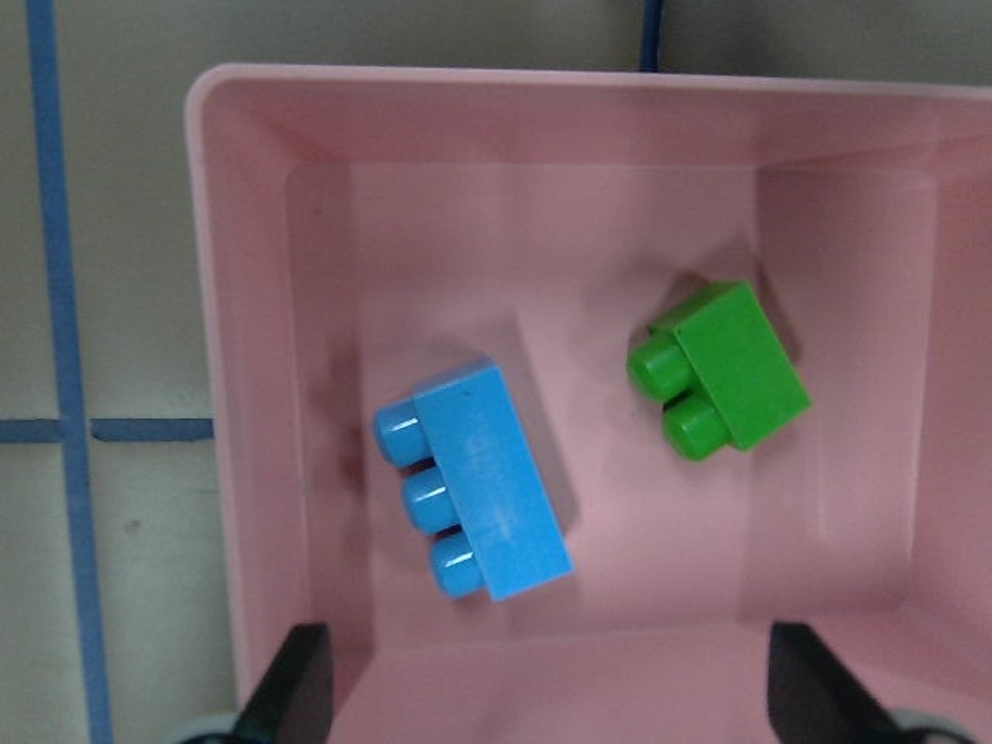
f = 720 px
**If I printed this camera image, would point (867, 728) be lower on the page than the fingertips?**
yes

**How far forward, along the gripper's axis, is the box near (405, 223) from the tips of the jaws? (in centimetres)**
15.8 cm

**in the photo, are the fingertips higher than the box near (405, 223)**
no

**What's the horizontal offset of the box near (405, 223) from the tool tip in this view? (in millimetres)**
left by 54 mm

